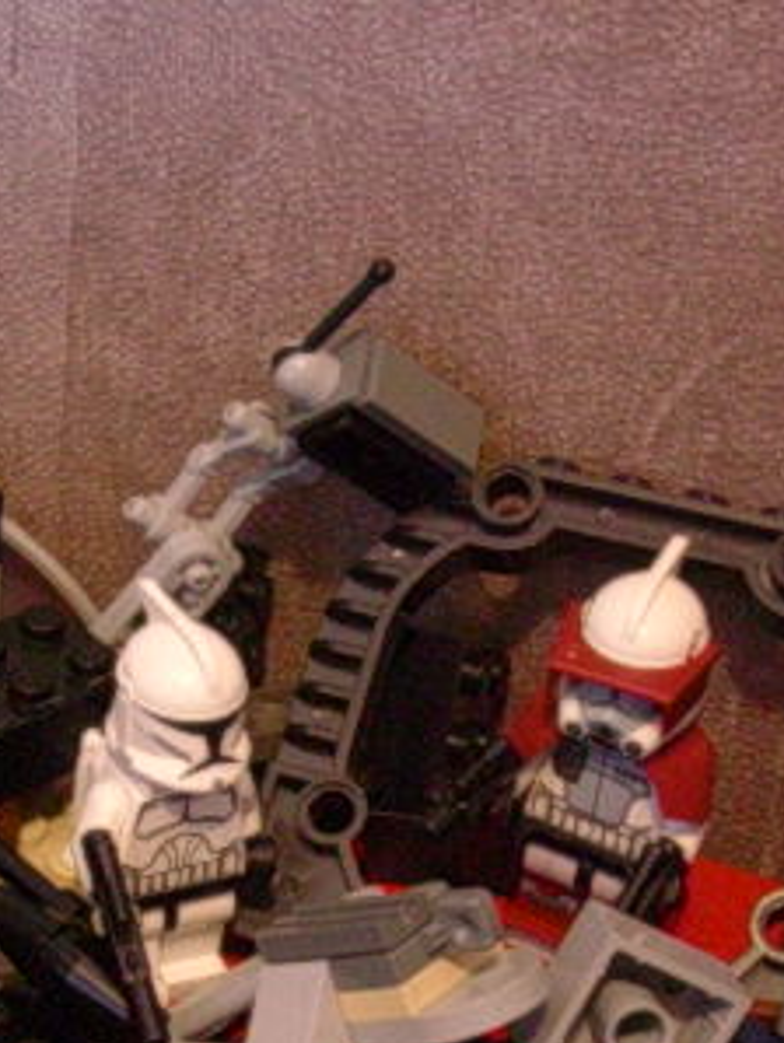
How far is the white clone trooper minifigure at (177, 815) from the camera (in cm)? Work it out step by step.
Edges: (143, 580), (169, 998)
Physical size ≈ 4.0 cm
Apparent size = √((169 - 143)² + (998 - 580)²) = 419 px
Focal length ≈ 3880 px
Distance = focal length · physical size / apparent size = 3880 · 4.0 / 419 = 37.0 cm
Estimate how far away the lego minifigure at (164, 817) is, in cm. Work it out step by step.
Edges: (143, 580), (169, 1003)
Physical size ≈ 4.0 cm
Apparent size = √((169 - 143)² + (1003 - 580)²) = 424 px
Distance = focal length · physical size / apparent size = 3880 · 4.0 / 424 = 36.6 cm
